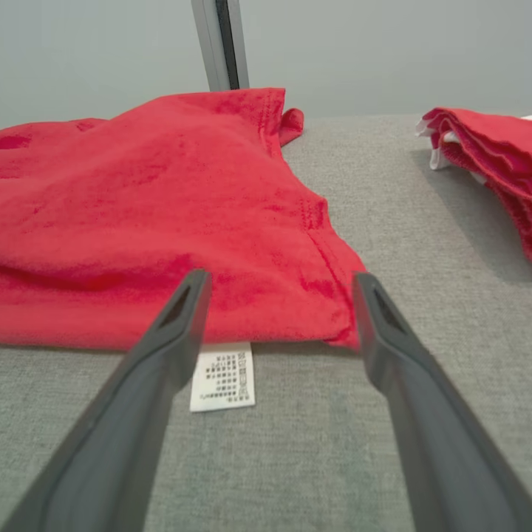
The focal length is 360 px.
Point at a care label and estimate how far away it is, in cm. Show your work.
Position in the image: (223, 375)
Edge pixels: (218, 344), (223, 408)
Span in the image = sqrt((223 - 218)**2 + (408 - 344)**2) = 64 px
True span ~ 2.7 cm
Distance from the camera = focal length * true span / span in the image = 360 * 2.7 / 64 = 15.2 cm
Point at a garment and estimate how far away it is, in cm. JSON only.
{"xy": [29, 241], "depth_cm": 18.2}
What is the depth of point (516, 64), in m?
0.58
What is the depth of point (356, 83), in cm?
62.5
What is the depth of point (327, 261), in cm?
17.4
